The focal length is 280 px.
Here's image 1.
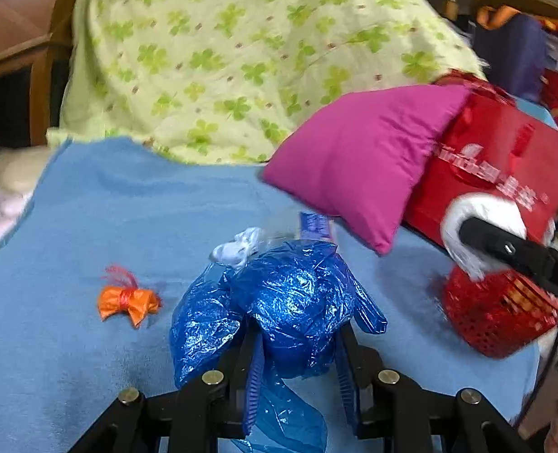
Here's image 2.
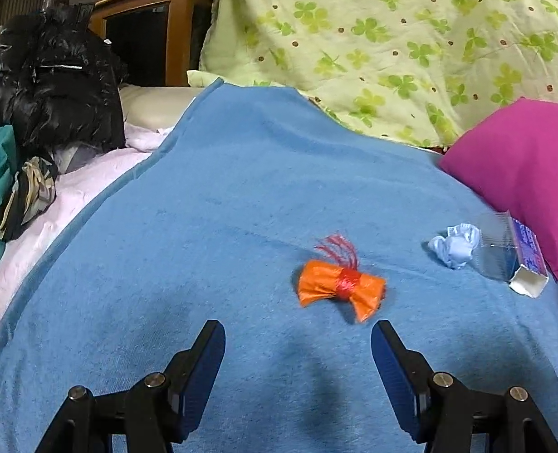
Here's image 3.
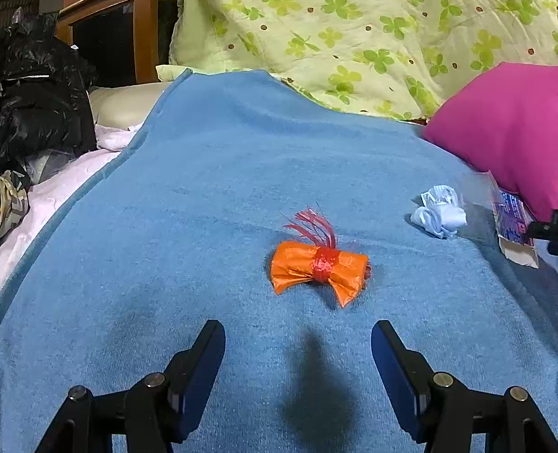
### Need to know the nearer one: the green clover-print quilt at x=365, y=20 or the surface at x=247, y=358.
surface at x=247, y=358

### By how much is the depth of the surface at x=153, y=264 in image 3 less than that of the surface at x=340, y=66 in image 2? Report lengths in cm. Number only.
54.5

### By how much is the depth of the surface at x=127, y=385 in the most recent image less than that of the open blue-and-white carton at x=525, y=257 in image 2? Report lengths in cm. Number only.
8.7

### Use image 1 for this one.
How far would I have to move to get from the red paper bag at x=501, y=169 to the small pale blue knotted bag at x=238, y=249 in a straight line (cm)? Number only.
46.5

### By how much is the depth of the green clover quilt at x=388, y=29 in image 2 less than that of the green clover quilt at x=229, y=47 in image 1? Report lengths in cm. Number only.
14.9

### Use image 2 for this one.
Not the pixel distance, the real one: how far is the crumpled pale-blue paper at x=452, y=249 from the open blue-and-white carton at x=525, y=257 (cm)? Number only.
10.1

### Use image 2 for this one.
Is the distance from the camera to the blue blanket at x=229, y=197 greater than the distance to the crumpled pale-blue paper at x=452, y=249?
yes

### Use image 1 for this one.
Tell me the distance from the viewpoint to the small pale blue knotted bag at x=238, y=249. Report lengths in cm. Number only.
34.1

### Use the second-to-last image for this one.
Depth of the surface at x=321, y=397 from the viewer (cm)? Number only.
15.3

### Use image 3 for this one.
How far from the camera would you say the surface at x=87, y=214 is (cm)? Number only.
27.1

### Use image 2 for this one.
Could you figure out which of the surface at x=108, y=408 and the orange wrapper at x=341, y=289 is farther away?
orange wrapper at x=341, y=289

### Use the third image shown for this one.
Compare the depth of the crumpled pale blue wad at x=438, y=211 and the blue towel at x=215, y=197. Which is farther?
blue towel

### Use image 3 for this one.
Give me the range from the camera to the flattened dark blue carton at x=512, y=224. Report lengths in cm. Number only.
22.6

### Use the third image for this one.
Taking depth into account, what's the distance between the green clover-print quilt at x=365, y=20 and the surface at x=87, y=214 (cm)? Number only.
94.4

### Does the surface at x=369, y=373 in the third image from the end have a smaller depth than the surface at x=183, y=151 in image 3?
yes

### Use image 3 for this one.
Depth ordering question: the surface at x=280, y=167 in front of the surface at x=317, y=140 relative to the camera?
yes

